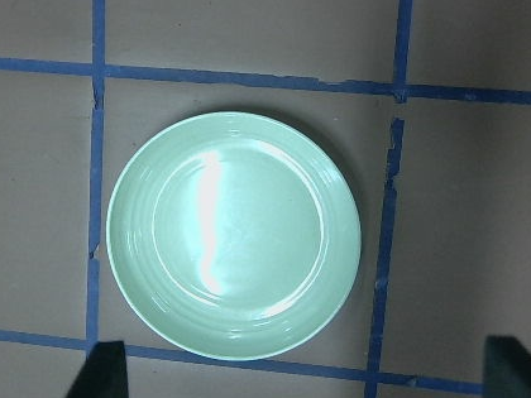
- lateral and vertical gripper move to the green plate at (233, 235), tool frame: 0.031 m to the left, then 0.054 m down
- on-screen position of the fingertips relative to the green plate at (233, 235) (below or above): below
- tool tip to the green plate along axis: 0.319 m
